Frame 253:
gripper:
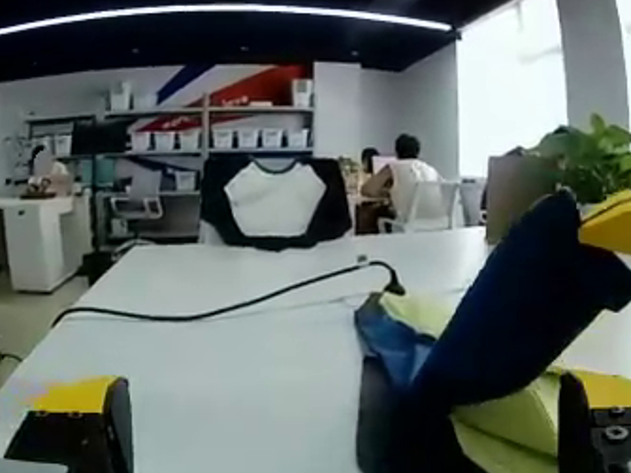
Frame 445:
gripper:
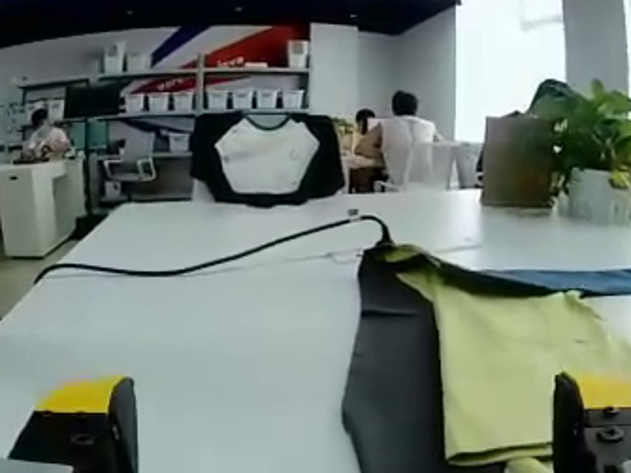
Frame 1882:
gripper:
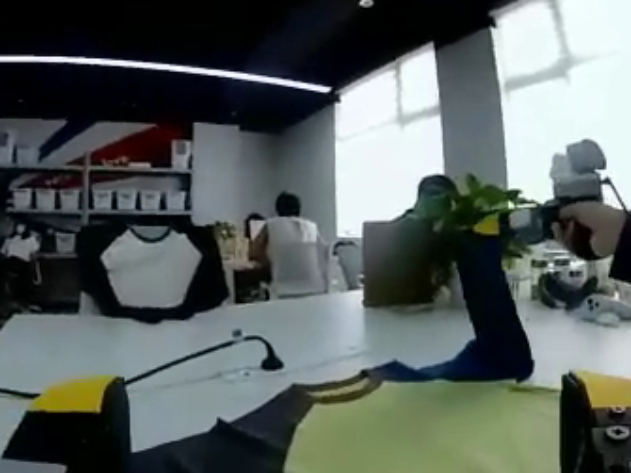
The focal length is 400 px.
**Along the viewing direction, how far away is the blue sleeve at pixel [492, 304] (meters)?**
0.51

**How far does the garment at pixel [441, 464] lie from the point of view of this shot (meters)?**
0.32

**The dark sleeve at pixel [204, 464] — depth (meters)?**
0.33

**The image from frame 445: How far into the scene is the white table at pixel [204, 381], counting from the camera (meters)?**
0.29

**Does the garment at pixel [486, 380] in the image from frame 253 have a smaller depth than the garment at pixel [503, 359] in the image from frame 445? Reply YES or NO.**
YES

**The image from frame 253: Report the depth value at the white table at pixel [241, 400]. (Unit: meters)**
0.34

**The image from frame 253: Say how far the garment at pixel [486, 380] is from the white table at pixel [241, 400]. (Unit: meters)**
0.22

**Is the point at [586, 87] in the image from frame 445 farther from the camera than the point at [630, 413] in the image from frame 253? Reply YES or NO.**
YES

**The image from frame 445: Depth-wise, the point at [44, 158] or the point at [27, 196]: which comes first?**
point at [27, 196]

